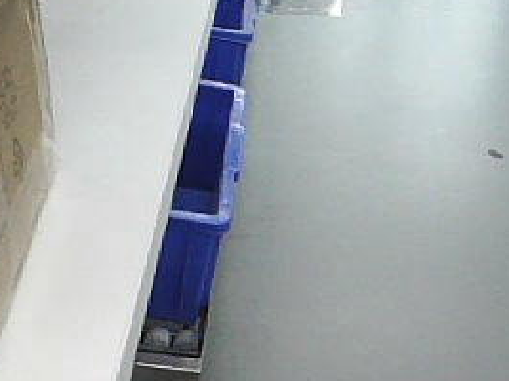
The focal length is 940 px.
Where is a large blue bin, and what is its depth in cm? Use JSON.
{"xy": [185, 252], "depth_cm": 133.2}
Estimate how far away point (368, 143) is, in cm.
209.9
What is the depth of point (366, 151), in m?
2.068
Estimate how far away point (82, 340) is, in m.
0.422
